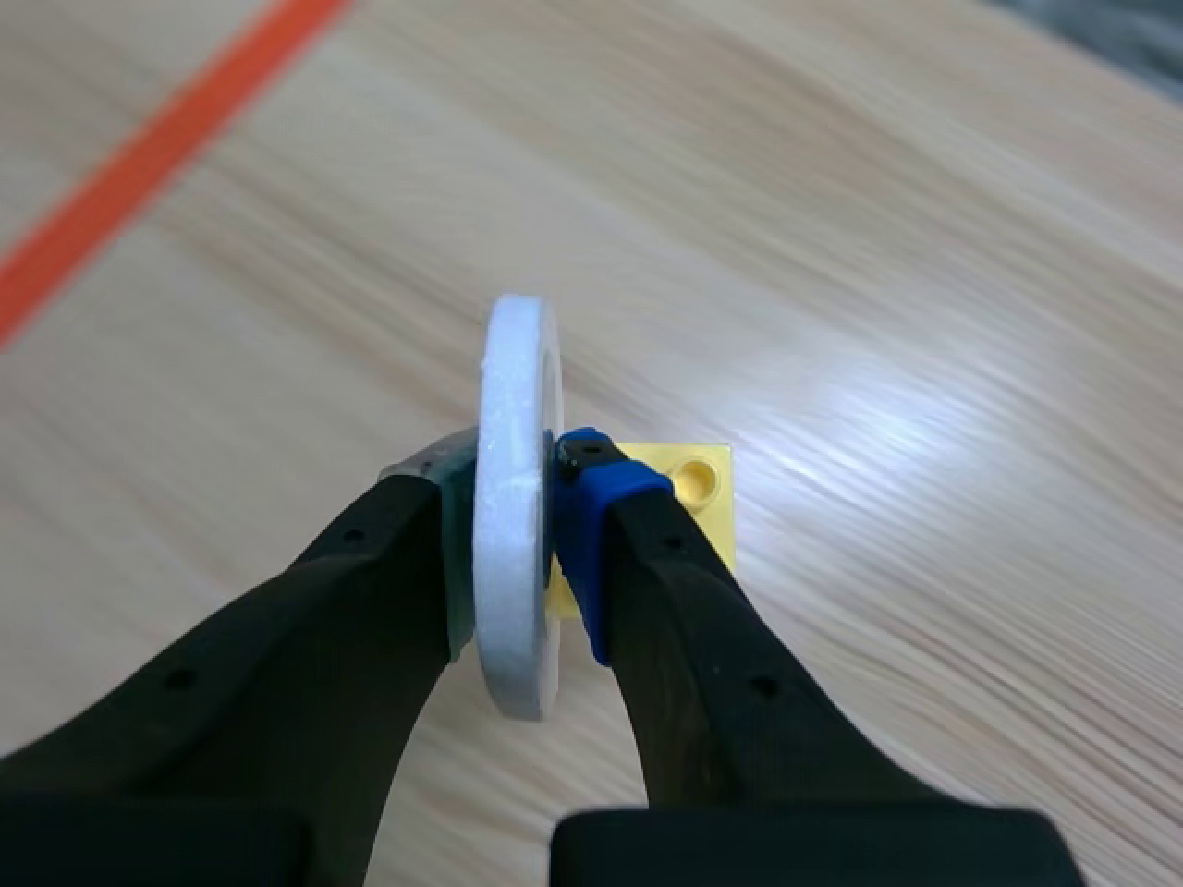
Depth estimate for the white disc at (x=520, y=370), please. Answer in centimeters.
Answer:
approx. 10.4 cm
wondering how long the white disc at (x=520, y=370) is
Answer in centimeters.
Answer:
approx. 6.4 cm
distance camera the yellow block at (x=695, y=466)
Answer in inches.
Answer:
approx. 5.6 in
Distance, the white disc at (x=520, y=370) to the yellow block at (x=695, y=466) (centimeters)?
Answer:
approx. 5.1 cm
